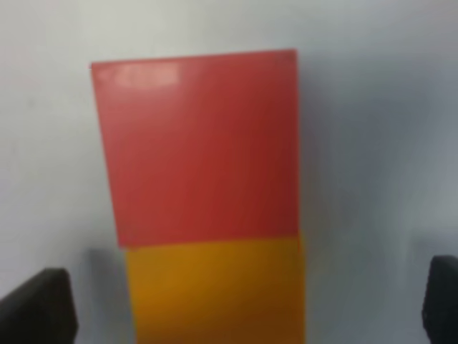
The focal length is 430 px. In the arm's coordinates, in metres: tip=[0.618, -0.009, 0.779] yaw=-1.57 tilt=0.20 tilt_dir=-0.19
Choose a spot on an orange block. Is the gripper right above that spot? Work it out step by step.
Orange block: pixel (215, 294)
Going straight down, the gripper lands at: (239, 281)
Offset right in the picture ≈ -0.007 m
Offset up in the picture ≈ 0.001 m
Picture right, in the arm's axes = (cos(yaw), sin(yaw)) = (cos(-1.57), sin(-1.57)) = (0.001, -1.000)
Picture up, in the arm's axes = (-sin(yaw), cos(yaw)) = (1.000, 0.001)
Move = offset right * picture right + offset up * picture up = -0.007 * (0.001, -1.000) + 0.001 * (1.000, 0.001) = (0.001, 0.007) m
Goal = tip + move = (0.618, -0.009) + (0.001, 0.007) = (0.619, -0.002) m
Length of the move = sqrt(0.001^2 + 0.007^2) = 0.007 m
Lined up (within 0.02 m)? 0.007 < 0.02, so yes
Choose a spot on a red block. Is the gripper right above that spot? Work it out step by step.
Red block: pixel (200, 150)
Going straight down, the gripper lands at: (239, 281)
Offset right in the picture ≈ -0.011 m
Offset up in the picture ≈ 0.038 m
Picture right, in the arm's axes = (cos(yaw), sin(yaw)) = (cos(-1.57), sin(-1.57)) = (0.001, -1.000)
Picture up, in the arm's axes = (-sin(yaw), cos(yaw)) = (1.000, 0.001)
Move = offset right * picture right + offset up * picture up = -0.011 * (0.001, -1.000) + 0.038 * (1.000, 0.001) = (0.038, 0.011) m
Goal = tip + move = (0.618, -0.009) + (0.038, 0.011) = (0.656, 0.002) m
Length of the move = sqrt(0.038^2 + 0.011^2) = 0.040 m
Lined up (within 0.02 m)? 0.040 >= 0.02, so no
